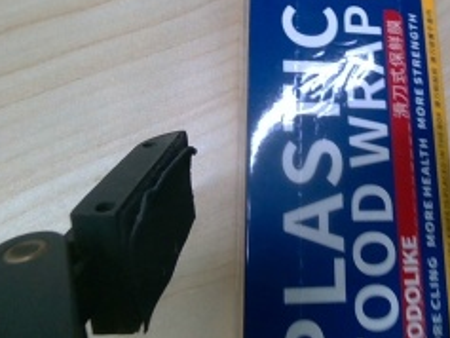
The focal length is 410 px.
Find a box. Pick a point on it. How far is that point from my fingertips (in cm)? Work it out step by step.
Where the fingertips would meet: pixel (323, 158), depth: about 11.4 cm
Box: pixel (354, 283), depth: about 11.6 cm
Forward = object depth - fingertip depth = 11.6 - 11.4 = 0.2 cm
Right of the fingertips: about 0.9 cm
Down from the fingertips: about 3.6 cm
Distance = sqrt(forward^2 + right^2 + down^2) = sqrt(0.2^2 + 0.9^2 + 3.6^2) = 3.7 cm
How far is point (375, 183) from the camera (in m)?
0.124
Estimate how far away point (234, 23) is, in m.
0.156
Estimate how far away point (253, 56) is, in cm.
13.1
